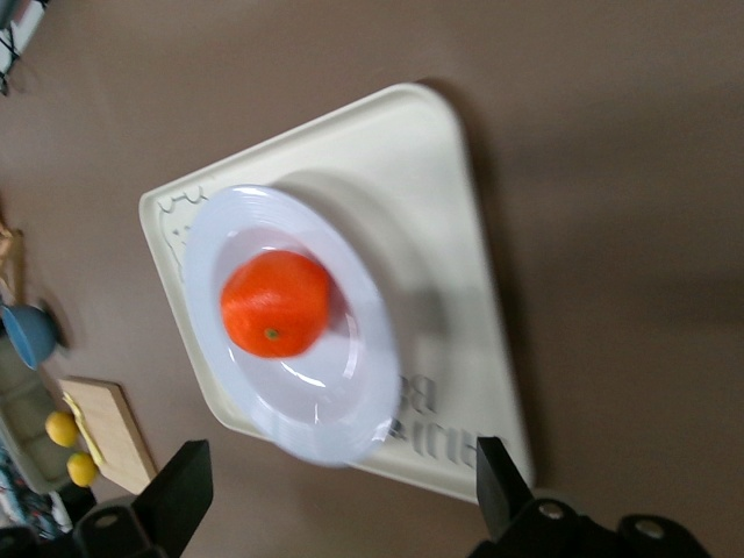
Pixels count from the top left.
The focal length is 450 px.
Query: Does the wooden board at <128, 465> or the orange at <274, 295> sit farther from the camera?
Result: wooden board
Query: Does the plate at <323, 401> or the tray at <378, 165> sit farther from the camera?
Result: plate
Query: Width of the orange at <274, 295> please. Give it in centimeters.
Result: 7.0
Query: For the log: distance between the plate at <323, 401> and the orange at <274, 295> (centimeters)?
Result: 12.6
